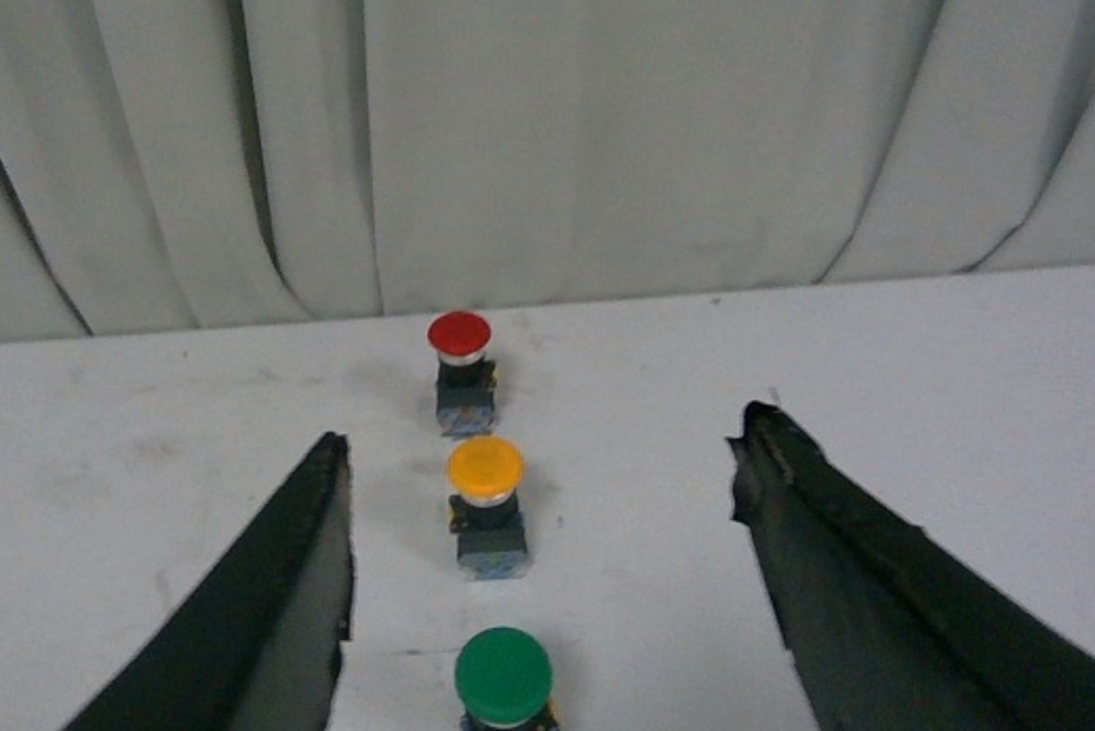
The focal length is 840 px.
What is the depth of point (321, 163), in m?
0.533
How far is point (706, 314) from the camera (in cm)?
60.6
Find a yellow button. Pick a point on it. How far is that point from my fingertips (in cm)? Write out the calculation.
Where the fingertips would meet: pixel (507, 441), depth ≈ 10.0 cm
Yellow button: pixel (485, 464), depth ≈ 40.9 cm
Ahead = object depth − fingertip depth = 40.9 − 10.0 = 30.9 cm
Right of the fingertips ≈ 1.3 cm
Down from the fingertips ≈ 8.1 cm
Straight-line distance = √(ahead² + right² + down²) = √(30.9² + 1.3² + 8.1²) = 32.0 cm
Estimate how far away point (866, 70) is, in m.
0.508
